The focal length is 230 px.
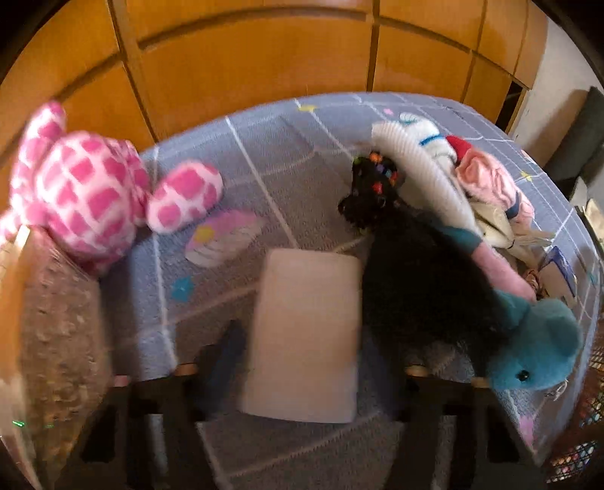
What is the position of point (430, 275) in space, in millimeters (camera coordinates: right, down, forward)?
(70, 7, 112)

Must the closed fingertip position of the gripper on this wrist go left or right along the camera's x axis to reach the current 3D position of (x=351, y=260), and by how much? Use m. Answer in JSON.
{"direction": "right", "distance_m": 0.031}

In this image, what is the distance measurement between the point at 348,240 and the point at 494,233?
0.126 meters

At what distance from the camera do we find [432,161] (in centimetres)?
15.2

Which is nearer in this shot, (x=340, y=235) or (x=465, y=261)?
(x=465, y=261)

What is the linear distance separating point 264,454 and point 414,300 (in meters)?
0.120

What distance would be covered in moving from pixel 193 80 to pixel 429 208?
339 mm

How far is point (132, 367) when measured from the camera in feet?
0.380

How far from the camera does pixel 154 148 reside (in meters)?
0.247

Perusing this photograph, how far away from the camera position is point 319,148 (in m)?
0.224

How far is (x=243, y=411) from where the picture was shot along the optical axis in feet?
0.326

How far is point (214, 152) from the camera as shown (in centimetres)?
22.8

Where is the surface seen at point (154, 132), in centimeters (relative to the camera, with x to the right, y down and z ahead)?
(-22.5, -20.1, 26.3)

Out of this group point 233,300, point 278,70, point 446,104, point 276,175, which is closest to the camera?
point 233,300

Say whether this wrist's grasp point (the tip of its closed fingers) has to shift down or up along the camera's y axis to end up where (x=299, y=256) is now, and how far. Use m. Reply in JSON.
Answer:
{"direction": "up", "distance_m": 0.038}

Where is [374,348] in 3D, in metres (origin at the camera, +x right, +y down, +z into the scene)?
(0.032, 0.037, 0.091)

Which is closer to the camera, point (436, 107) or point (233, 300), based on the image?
point (233, 300)

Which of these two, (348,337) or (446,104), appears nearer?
(348,337)

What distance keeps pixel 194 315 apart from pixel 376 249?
4.87 inches

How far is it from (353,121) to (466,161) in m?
0.167

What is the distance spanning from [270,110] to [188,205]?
21.3 centimetres

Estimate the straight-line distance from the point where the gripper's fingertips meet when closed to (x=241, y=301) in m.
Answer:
0.041

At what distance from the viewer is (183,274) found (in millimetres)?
153

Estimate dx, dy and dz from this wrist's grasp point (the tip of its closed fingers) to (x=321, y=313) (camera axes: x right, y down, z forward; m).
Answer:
(0.012, -0.008, -0.009)

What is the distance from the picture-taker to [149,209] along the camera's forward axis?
0.141 metres

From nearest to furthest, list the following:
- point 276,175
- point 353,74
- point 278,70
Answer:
point 276,175 → point 278,70 → point 353,74

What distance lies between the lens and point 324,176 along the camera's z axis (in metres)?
0.201
